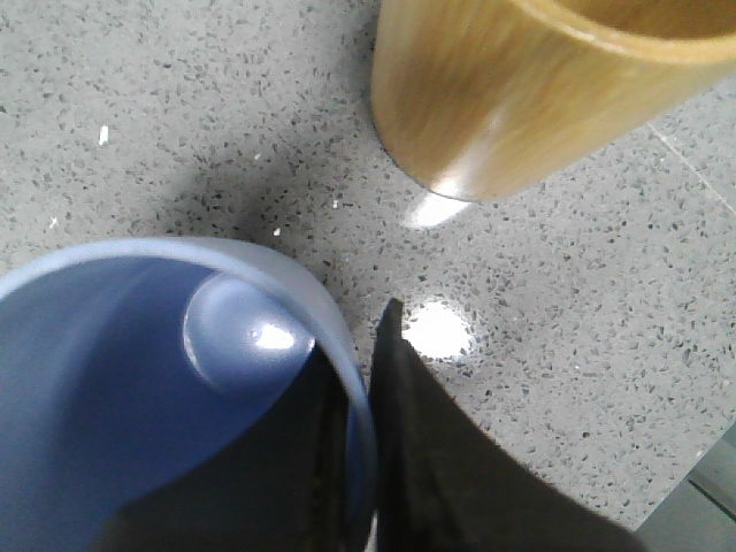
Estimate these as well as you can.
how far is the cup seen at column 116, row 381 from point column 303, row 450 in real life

0.091 m

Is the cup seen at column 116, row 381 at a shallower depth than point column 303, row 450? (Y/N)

N

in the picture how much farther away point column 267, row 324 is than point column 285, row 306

0.092 m

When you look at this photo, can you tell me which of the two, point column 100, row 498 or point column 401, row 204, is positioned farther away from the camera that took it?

point column 401, row 204

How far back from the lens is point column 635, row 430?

0.212 m

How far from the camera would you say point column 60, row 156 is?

0.207 m

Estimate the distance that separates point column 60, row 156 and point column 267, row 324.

0.101 m

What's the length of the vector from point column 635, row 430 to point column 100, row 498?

0.181 m

